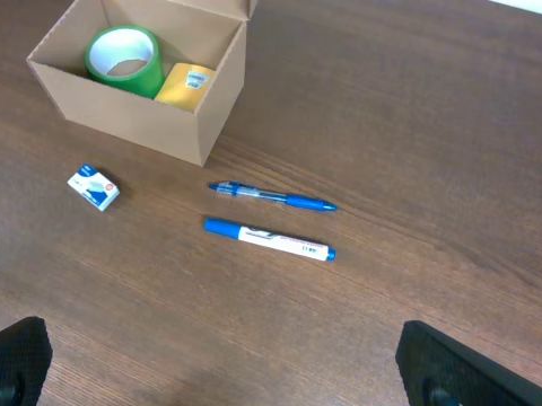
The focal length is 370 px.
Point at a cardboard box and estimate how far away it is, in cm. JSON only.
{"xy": [197, 27], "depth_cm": 43.1}
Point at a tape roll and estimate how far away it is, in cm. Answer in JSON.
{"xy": [127, 43], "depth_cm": 47.7}
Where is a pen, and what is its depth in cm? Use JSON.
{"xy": [312, 249], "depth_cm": 37.9}
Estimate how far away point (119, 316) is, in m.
0.37
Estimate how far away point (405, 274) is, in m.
0.38
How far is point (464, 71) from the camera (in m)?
0.49
